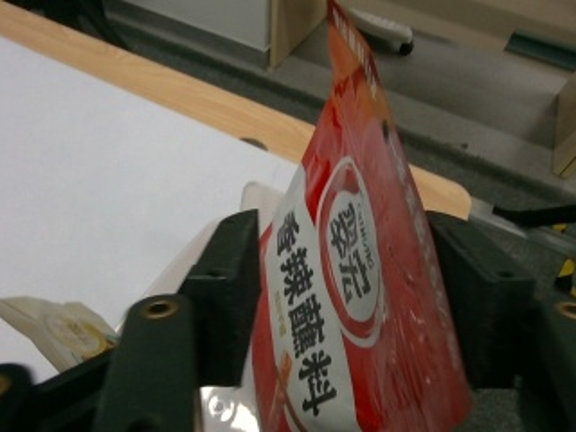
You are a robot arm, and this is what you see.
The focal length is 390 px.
Out of the spot at (380, 35) and the spot at (83, 224), closest to the camera is the spot at (83, 224).
In terms of distance to the camera, between the spot at (409, 141) and the spot at (184, 105) the larger belongs to the spot at (409, 141).
The additional distance from the camera to the spot at (440, 67), beyond the spot at (548, 20), is 63.2 cm.
The spot at (198, 224) appears at a camera distance of 35.3 cm.
